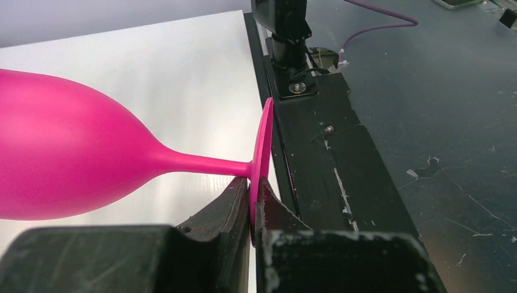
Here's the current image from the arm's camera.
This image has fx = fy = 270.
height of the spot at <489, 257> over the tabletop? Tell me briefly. It's 0.0 centimeters up.
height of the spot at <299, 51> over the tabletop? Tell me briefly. It's 4.8 centimeters up.
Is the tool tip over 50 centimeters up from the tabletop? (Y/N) N
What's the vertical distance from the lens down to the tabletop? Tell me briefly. It's 32.4 centimeters up.
